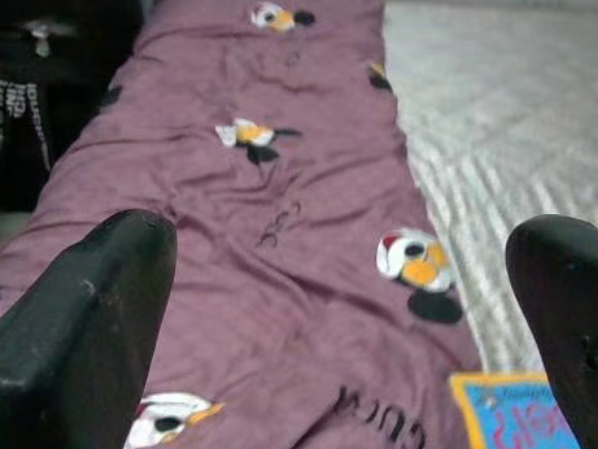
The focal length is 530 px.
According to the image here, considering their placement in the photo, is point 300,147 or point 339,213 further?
point 300,147

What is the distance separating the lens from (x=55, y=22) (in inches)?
42.40

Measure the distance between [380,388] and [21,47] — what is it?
1.060 meters

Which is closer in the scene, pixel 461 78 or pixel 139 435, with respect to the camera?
pixel 139 435

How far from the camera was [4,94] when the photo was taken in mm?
1071

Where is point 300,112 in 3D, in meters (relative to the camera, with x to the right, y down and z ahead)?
(0.002, -0.174, 0.819)

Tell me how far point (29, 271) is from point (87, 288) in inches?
21.41

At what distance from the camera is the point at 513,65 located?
1040 millimetres

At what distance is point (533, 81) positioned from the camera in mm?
986

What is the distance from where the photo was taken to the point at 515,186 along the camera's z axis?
713 mm

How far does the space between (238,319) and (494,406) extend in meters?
0.236

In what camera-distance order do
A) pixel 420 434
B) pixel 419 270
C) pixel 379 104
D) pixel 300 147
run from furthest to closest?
pixel 379 104
pixel 300 147
pixel 419 270
pixel 420 434

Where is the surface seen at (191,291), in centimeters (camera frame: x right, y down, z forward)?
(-10.5, 6.6, 52.4)

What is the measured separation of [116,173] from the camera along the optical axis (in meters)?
0.689

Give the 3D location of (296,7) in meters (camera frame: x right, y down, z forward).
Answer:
(-0.006, -0.471, 1.136)

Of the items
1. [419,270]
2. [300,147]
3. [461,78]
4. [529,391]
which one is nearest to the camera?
[529,391]

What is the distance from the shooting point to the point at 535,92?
944 mm

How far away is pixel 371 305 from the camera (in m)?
0.497

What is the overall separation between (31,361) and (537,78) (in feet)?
3.602

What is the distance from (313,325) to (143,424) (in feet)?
0.508

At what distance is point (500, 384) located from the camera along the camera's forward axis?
0.461 m

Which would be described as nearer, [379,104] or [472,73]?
[379,104]

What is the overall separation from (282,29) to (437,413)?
883 millimetres
